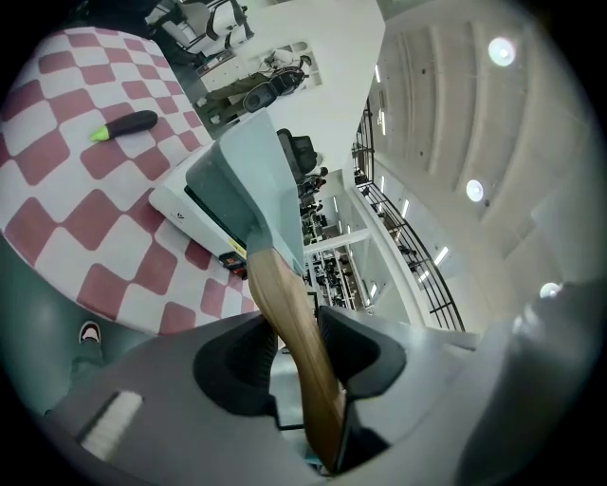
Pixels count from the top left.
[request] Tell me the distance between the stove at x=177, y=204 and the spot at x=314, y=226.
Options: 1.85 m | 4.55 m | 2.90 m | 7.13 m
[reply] 7.13 m
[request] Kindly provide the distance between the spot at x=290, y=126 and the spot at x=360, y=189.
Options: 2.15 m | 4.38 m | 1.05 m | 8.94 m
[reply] 4.38 m
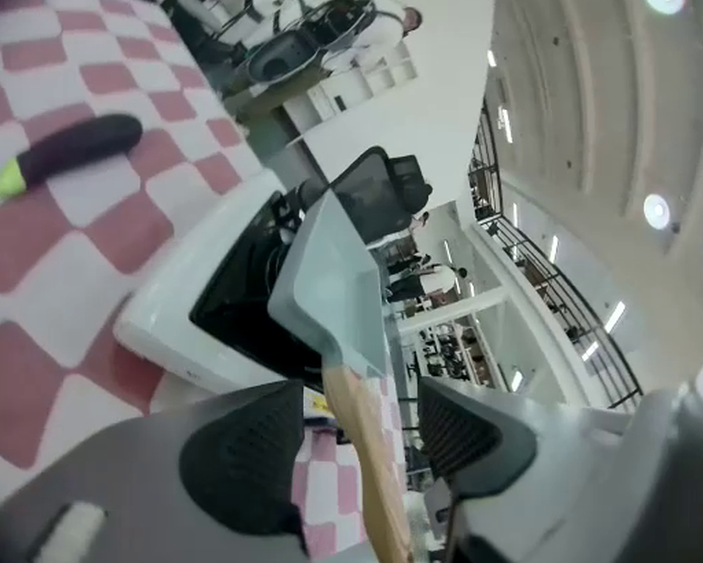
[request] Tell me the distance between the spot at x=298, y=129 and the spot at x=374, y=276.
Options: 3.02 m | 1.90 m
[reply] 3.02 m
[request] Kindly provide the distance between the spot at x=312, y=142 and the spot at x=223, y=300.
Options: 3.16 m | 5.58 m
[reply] 3.16 m
